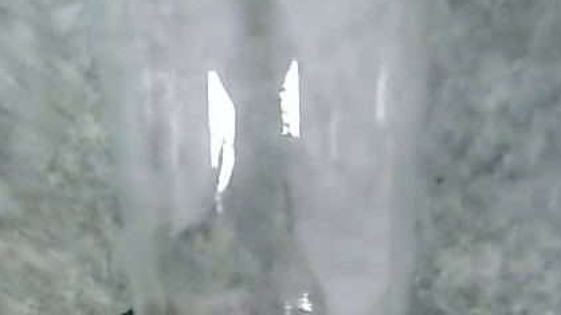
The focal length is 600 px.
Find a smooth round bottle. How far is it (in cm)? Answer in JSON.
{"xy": [266, 176], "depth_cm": 10.5}
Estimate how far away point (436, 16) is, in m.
0.102
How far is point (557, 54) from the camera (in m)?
0.105
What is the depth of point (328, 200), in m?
0.108
